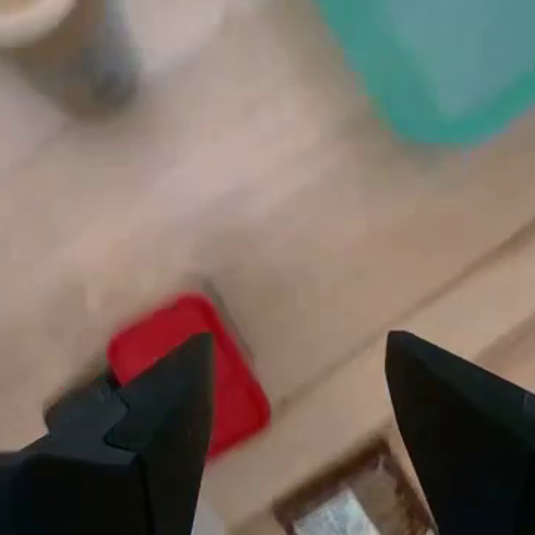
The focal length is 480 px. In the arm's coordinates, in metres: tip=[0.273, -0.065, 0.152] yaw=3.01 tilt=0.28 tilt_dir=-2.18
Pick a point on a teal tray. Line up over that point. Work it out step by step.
Teal tray: at (458, 60)
Going straight down, the gripper lands at: (233, 278)
Gap right in the image ≈ 0.127 m
Gap up in the image ≈ 0.121 m
Image right, in the arm's axes = (cos(yaw), sin(yaw)) = (cos(3.01), sin(3.01)) = (-0.991, 0.131)
Image up, in the arm's axes = (-sin(yaw), cos(yaw)) = (-0.131, -0.991)
Move = gap right × image right + gap up × image up = 0.127 × (-0.991, 0.131) + 0.121 × (-0.131, -0.991) = (-0.142, -0.103) m
New position = tip + move = (0.273, -0.065) + (-0.142, -0.103) = (0.131, -0.168) m
Length of the move = √((-0.142)² + (-0.103)²) = 0.175 m
Lined up before the move (within 0.02 m)? 0.175 ≥ 0.02, so no
